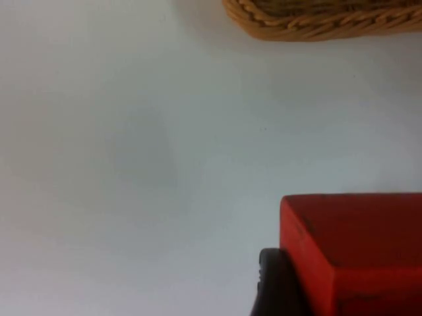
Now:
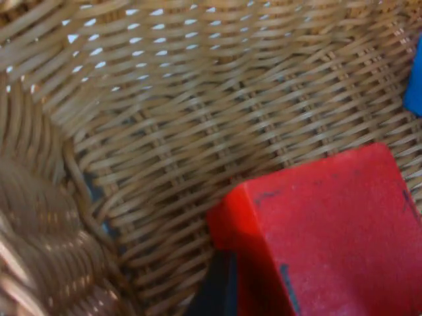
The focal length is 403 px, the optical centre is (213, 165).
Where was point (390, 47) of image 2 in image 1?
out of view
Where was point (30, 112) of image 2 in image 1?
out of view
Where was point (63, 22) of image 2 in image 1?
out of view
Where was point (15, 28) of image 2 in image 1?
out of view
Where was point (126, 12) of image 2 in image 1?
out of view
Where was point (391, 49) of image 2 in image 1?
out of view
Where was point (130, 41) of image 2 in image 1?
out of view
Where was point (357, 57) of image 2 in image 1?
out of view
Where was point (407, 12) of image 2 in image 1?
out of view
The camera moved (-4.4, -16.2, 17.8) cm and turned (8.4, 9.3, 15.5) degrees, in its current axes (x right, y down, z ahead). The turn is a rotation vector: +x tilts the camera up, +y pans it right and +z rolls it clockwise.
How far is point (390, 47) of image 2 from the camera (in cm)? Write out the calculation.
Match in image 1: out of view, so can't triangulate
Depth ≈ 20.2 cm
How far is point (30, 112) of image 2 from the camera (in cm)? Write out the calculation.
Match in image 1: out of view, so can't triangulate
Depth ≈ 12.2 cm
